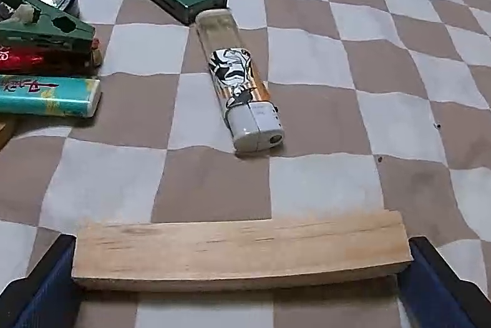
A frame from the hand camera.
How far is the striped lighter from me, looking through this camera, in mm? Roughly 148mm
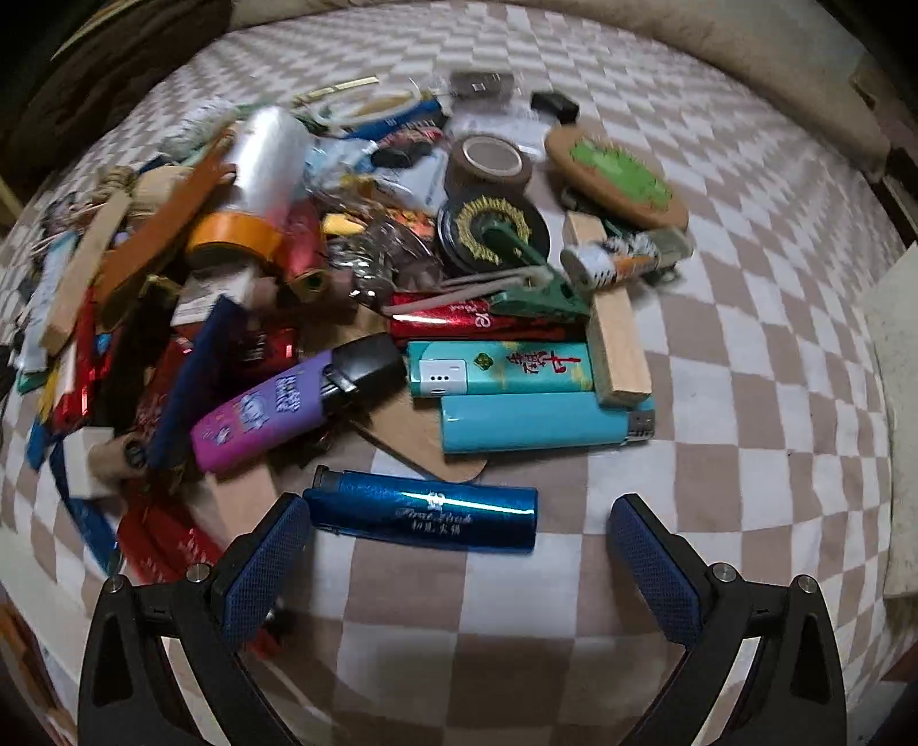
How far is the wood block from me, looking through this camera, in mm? Roughly 132mm
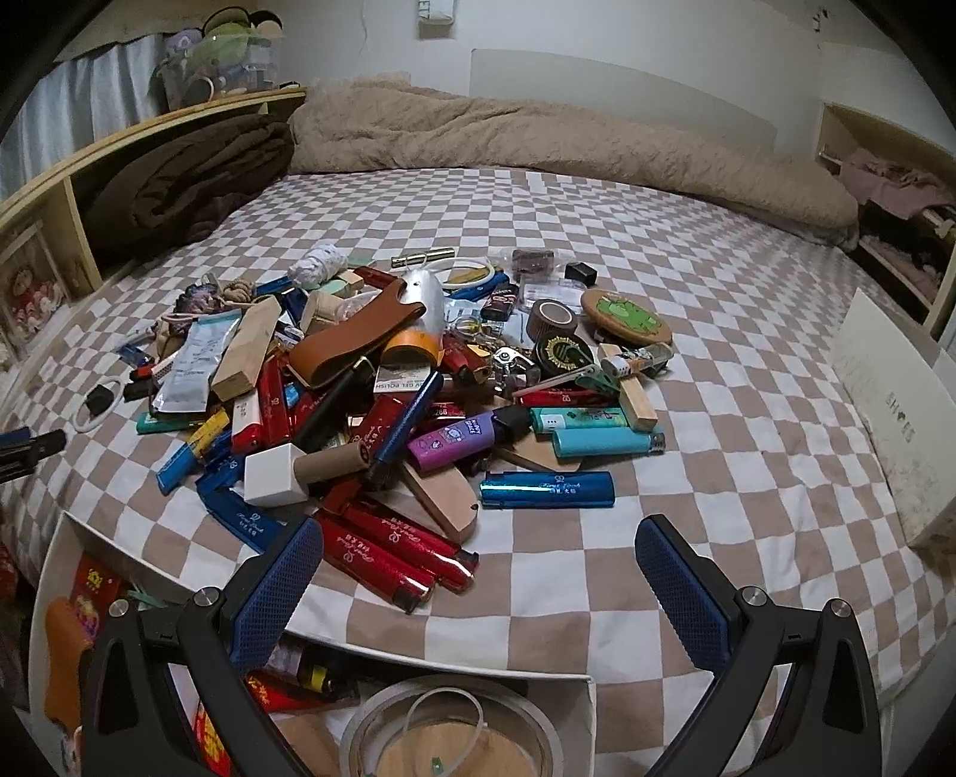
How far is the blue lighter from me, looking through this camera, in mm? Roughly 214mm
